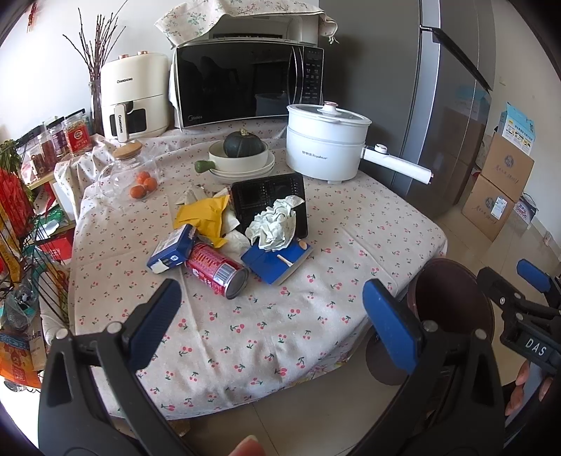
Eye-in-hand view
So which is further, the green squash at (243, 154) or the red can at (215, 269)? The green squash.
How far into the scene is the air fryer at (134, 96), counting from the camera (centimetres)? ~46.7 cm.
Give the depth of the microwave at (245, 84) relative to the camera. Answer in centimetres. ~52.2 cm.
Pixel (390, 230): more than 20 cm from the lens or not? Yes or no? Yes.
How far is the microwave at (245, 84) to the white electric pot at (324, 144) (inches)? ~11.4 in.
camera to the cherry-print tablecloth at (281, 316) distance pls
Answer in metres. ~0.270 m.
